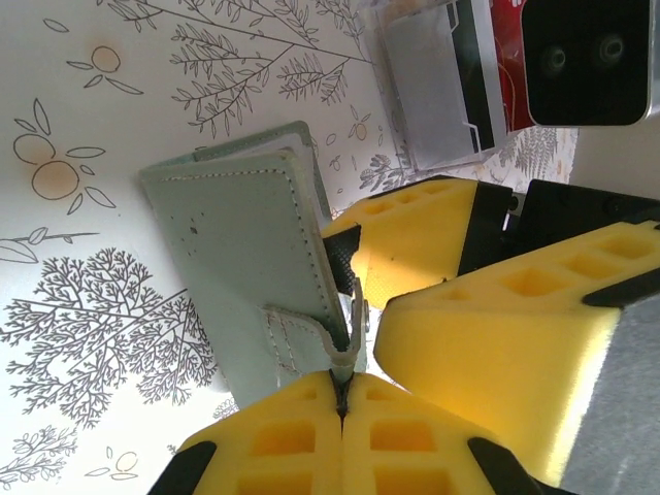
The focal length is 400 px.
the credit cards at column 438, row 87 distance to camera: 229 millimetres
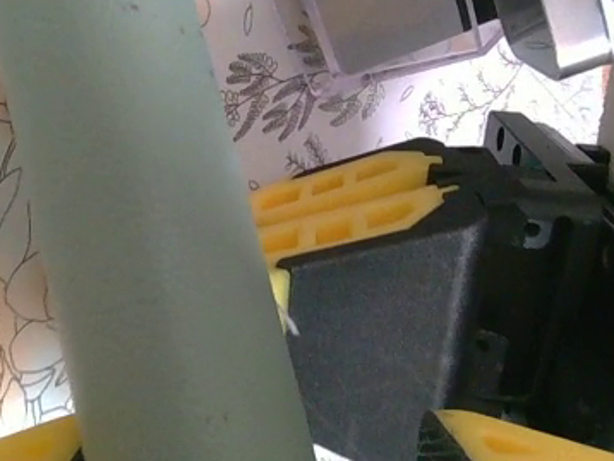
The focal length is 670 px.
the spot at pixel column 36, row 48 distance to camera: 66 millimetres
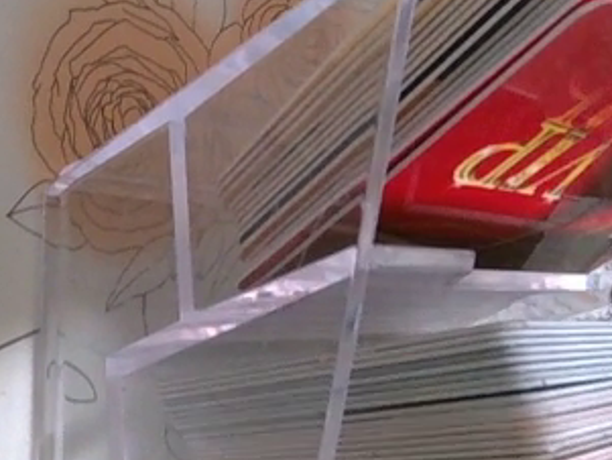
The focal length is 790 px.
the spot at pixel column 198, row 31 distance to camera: 142 millimetres
